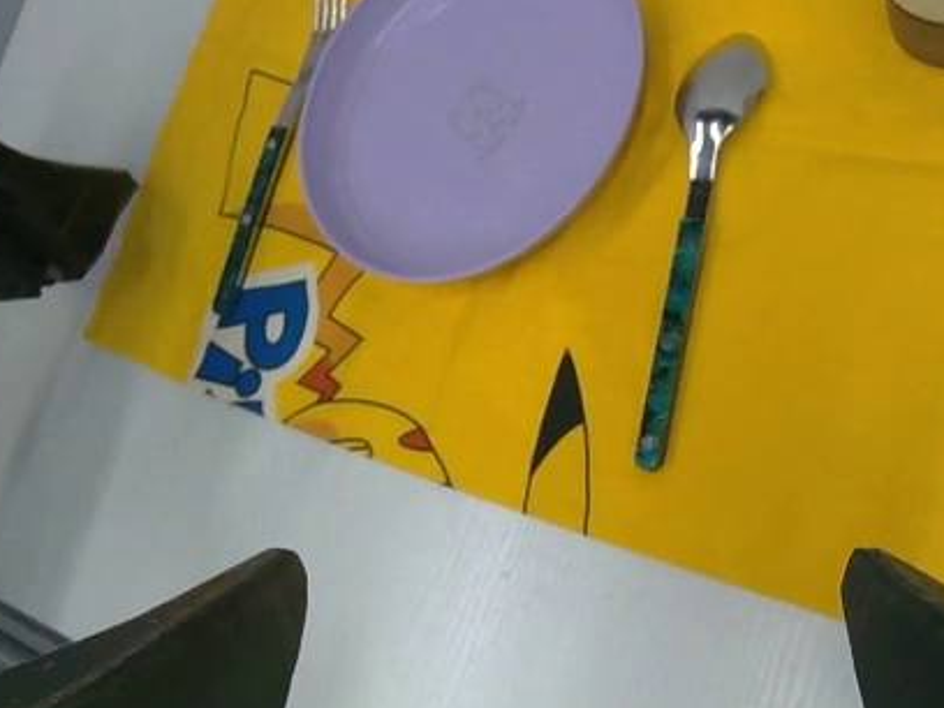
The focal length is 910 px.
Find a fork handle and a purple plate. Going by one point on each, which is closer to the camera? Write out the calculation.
Fork handle: at (274, 158), depth ≈ 52.9 cm
Purple plate: at (473, 96), depth ≈ 48.0 cm
Comparison: 48.0 < 52.9
Closer to the camera: purple plate
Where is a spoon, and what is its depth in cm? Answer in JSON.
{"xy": [720, 91], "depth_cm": 42.0}
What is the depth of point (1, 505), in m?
0.575
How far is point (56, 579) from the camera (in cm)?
54.1
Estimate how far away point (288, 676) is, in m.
0.141
